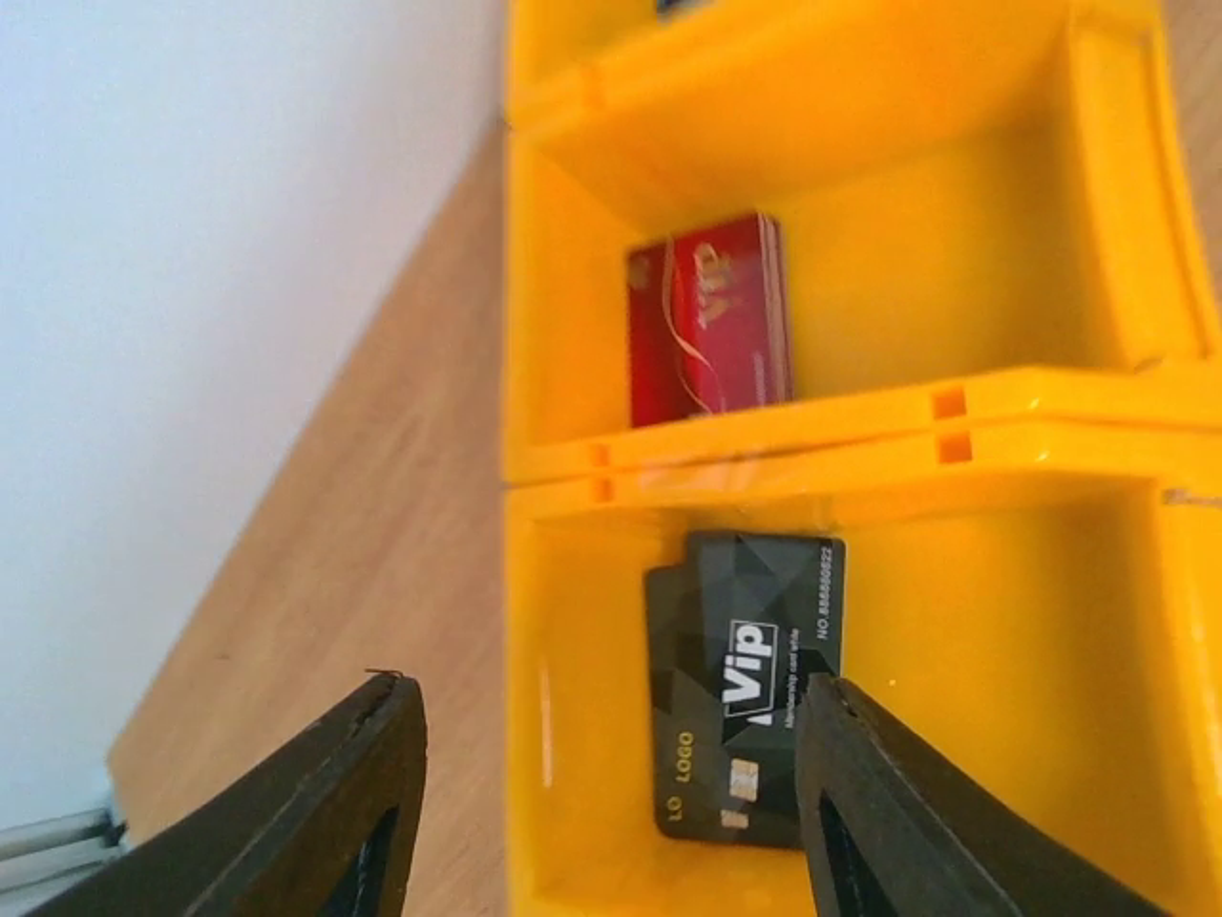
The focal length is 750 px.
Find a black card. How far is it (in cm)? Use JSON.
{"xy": [745, 619], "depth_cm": 23.7}
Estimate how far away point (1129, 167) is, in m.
0.18
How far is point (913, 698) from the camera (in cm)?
22.3
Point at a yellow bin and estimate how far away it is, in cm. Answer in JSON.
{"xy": [965, 161], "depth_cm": 23.9}
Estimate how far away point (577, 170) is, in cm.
25.1
